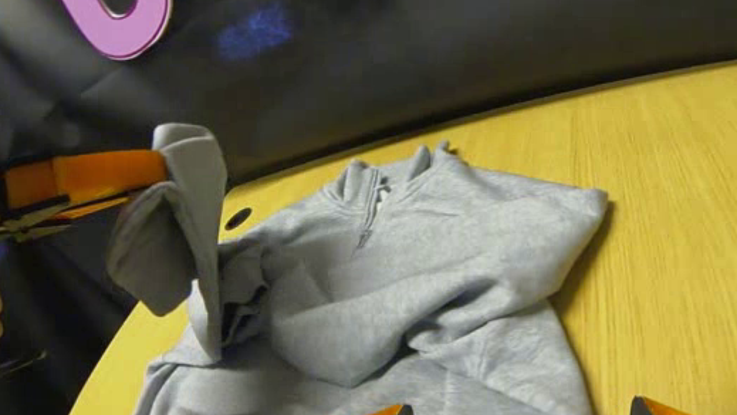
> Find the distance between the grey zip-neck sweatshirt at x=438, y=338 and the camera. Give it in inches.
10.9 in, roughly.
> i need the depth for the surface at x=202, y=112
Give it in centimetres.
That's 71.7 cm.
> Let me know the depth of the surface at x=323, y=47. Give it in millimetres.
I'd say 593 mm.
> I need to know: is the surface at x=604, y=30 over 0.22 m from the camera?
Yes.
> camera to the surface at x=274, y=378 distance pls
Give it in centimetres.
Roughly 36.6 cm.
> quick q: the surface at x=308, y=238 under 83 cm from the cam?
Yes.
